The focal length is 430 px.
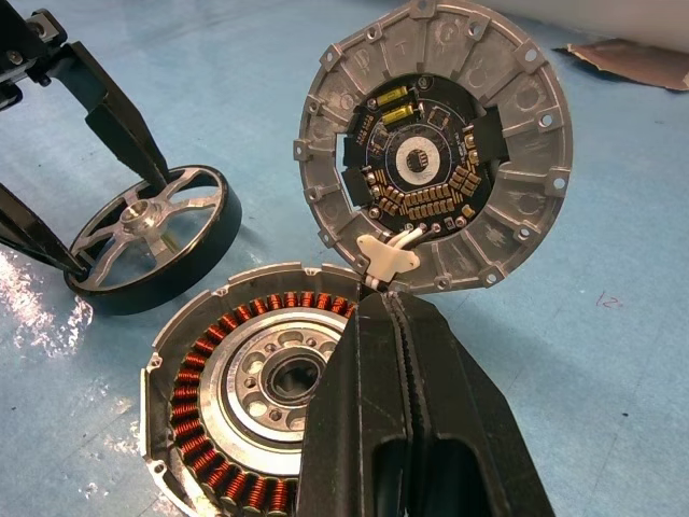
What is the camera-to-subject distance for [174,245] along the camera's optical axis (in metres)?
0.217

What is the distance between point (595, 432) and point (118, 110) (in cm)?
25.3

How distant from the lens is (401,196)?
152 millimetres

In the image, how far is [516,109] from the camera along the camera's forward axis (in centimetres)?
12.2

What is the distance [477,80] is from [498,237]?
49 millimetres

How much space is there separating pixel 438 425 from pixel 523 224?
8.7cm

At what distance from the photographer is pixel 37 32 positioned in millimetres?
183

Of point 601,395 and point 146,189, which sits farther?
point 146,189

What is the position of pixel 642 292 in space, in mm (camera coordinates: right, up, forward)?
(150, -17, 206)

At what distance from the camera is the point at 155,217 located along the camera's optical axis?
207mm

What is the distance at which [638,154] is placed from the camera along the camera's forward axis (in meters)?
0.295

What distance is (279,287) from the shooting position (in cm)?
17.3

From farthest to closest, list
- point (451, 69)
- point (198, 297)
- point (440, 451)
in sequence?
point (198, 297) > point (451, 69) > point (440, 451)

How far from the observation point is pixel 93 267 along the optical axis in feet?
0.660

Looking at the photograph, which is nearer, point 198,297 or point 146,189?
point 198,297

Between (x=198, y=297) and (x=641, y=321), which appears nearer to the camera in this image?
(x=198, y=297)

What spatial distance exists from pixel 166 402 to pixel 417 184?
0.112m

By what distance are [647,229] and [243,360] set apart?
235 mm

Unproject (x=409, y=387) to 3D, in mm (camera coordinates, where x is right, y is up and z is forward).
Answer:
(12, -21, 68)

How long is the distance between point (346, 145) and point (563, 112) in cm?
7.3

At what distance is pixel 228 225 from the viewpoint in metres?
0.203

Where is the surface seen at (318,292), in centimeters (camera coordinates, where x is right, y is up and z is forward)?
(-0.8, -1.4, 17.5)

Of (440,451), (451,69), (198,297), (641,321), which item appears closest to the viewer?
(440,451)
